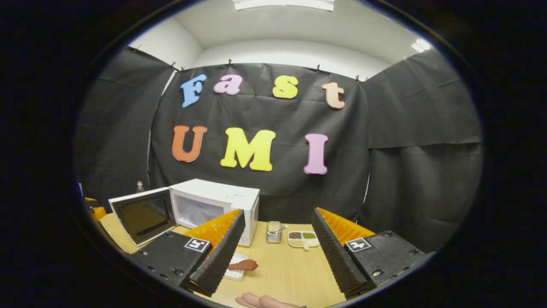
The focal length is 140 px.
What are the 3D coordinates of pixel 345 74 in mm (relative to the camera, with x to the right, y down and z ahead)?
(720, -957, 1022)

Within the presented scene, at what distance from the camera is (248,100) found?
0.965m

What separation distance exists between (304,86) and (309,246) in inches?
49.62

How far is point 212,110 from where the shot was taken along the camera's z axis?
0.926m

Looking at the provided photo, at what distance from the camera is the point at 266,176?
0.937m

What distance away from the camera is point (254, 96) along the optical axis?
3.190 feet

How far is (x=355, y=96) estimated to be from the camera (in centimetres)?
90.0

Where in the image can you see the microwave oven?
(216, 205)

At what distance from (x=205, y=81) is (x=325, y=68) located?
1.156m

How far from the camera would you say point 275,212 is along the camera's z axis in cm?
92.6

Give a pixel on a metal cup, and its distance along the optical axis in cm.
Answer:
[273, 231], 65.3 cm

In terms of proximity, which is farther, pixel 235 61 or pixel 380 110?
pixel 235 61

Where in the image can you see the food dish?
[240, 266]

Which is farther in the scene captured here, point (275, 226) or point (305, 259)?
point (275, 226)

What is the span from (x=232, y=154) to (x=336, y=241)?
0.942 metres

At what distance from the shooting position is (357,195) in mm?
858

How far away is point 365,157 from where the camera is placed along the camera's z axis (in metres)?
0.867

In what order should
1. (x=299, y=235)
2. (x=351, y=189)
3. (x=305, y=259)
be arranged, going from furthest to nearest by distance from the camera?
(x=351, y=189), (x=299, y=235), (x=305, y=259)

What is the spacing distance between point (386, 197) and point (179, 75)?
2057mm

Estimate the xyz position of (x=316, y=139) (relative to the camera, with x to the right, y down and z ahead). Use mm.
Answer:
(292, -143, 931)
